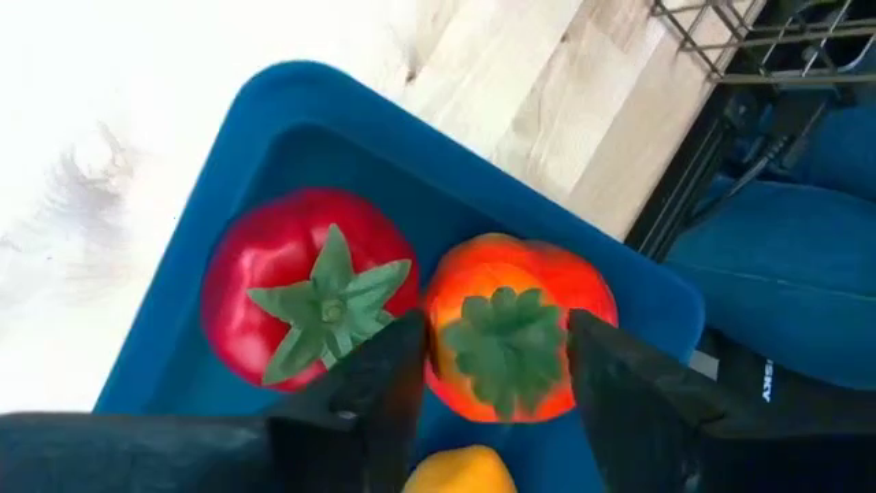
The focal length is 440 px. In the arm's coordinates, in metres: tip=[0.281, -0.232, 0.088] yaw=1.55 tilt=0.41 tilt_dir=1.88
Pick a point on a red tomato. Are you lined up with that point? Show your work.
Red tomato: at (308, 293)
Going straight down, the gripper lands at: (482, 328)
Gap right in the picture ≈ -0.038 m
Gap up in the picture ≈ 0.005 m
Picture right, in the arm's axes = (cos(yaw), sin(yaw)) = (cos(1.55), sin(1.55)) = (0.021, 1.000)
Picture up, in the arm's axes = (-sin(yaw), cos(yaw)) = (-1.000, 0.021)
Move = gap right * picture right + gap up * picture up = -0.038 * (0.021, 1.000) + 0.005 * (-1.000, 0.021) = (-0.006, -0.038) m
Target = tip + move = (0.281, -0.232) + (-0.006, -0.038) = (0.275, -0.270) m
Distance to move = sqrt((-0.006)^2 + (-0.038)^2) = 0.038 m
Lined up (within 0.02 m)? 0.038 >= 0.02, so no
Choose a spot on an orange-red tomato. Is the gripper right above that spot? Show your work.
Orange-red tomato: at (507, 348)
Going straight down, the gripper lands at: (482, 328)
Gap right in the picture ≈ -0.002 m
Gap up in the picture ≈ 0.002 m
Picture right, in the arm's axes = (cos(yaw), sin(yaw)) = (cos(1.55), sin(1.55)) = (0.021, 1.000)
Picture up, in the arm's axes = (-sin(yaw), cos(yaw)) = (-1.000, 0.021)
Move = gap right * picture right + gap up * picture up = -0.002 * (0.021, 1.000) + 0.002 * (-1.000, 0.021) = (-0.002, -0.002) m
Target = tip + move = (0.281, -0.232) + (-0.002, -0.002) = (0.279, -0.234) m
Distance to move = sqrt((-0.002)^2 + (-0.002)^2) = 0.003 m
Lined up (within 0.02 m)? 0.003 < 0.02, so yes
